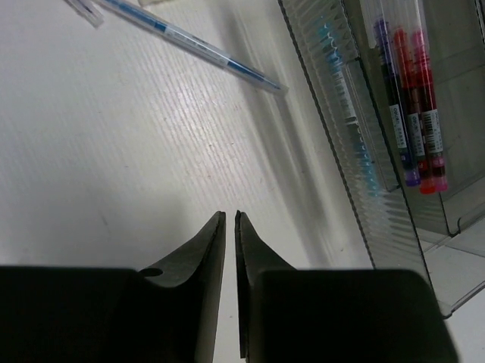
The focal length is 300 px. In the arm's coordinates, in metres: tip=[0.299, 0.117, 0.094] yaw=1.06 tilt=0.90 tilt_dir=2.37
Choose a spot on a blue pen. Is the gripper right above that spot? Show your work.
Blue pen: pixel (133, 13)
Where the gripper would land: (200, 204)
Error right in the image ≈ -0.049 m
Error up in the image ≈ 0.133 m
Image right, in the arm's axes = (cos(yaw), sin(yaw)) = (cos(1.06), sin(1.06)) = (0.489, 0.872)
Image up, in the arm's axes = (-sin(yaw), cos(yaw)) = (-0.872, 0.489)
Move = error right * image right + error up * image up = -0.049 * (0.489, 0.872) + 0.133 * (-0.872, 0.489) = (-0.140, 0.022) m
Goal = tip + move = (0.299, 0.117) + (-0.140, 0.022) = (0.159, 0.139) m
Distance to move = sqrt((-0.140)^2 + 0.022^2) = 0.142 m
Lined up (within 0.02 m)? 0.142 >= 0.02, so no
